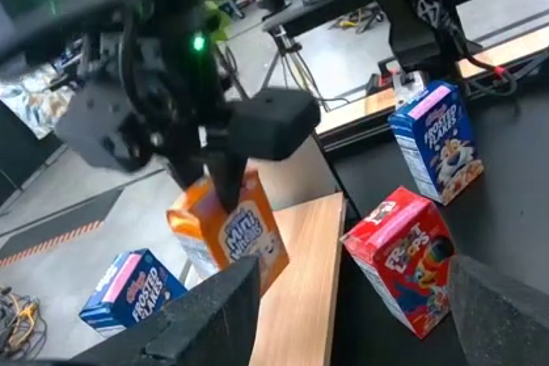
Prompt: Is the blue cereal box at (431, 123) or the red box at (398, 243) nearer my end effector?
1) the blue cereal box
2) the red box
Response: 2)

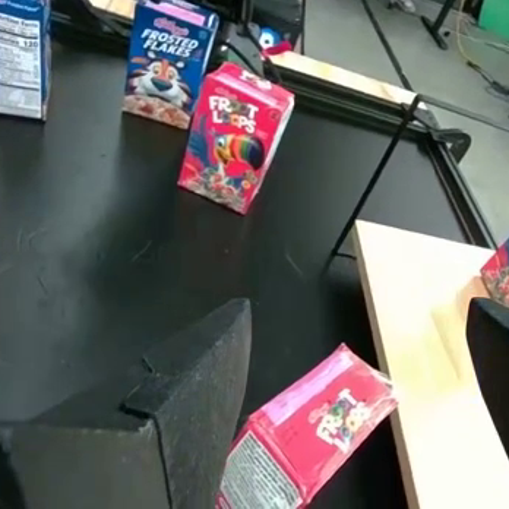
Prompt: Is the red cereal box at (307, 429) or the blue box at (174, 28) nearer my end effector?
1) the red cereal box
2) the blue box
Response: 1)

